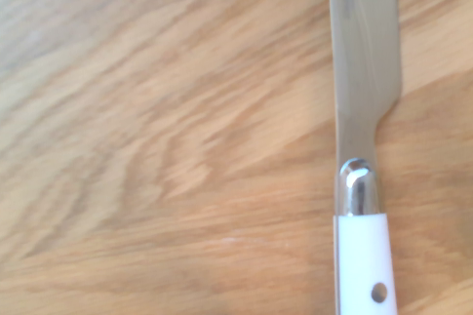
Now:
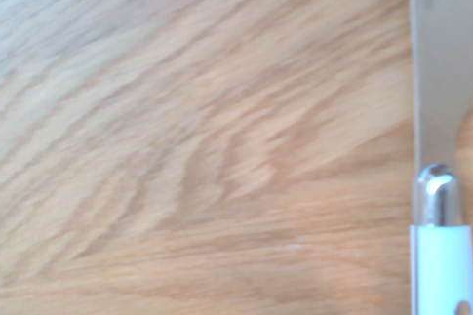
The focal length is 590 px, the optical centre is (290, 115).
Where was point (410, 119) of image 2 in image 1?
[333, 119]
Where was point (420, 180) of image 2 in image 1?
[340, 174]
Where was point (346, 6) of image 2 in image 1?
[273, 17]
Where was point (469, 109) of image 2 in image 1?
[387, 108]
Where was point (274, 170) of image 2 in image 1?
[209, 169]
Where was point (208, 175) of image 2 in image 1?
[147, 175]
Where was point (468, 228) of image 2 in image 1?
[384, 216]
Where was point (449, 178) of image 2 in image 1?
[365, 172]
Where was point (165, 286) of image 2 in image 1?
[107, 281]
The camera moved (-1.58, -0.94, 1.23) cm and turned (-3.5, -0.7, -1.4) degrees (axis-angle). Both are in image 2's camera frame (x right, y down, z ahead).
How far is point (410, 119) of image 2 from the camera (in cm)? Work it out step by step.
Same point in image 1: (333, 119)
Lens distortion: small
Corrected for the turn = (333, 119) rotated by (3.5, 0.7, 1.4) degrees = (341, 84)
Disparity in x = 341 − 410 = -69 px
Pixels from centre = 341 − 290 = 51 px
Depth = (focal length × move right − pixels from centre × move ahead) / disparity = (590 × (-1.58) − 51 × 1.23) / (-69) = (-932.2 − 62.73) / (-69) = -994.93 / (-69) = 14.4 cm
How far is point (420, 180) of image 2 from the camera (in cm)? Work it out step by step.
Same point in image 1: (340, 174)
Lens distortion: small
Corrected for the turn = (340, 174) rotated by (3.5, 0.7, 1.4) degrees = (346, 139)
Disparity in x = 346 − 420 = -74 px
Pixels from centre = 346 − 290 = 56 px
Depth = (focal length × move right − pixels from centre × move ahead) / disparity = (590 × (-1.58) − 56 × 1.23) / (-74) = (-932.2 − 68.88) / (-74) = -1001.08 / (-74) = 13.5 cm
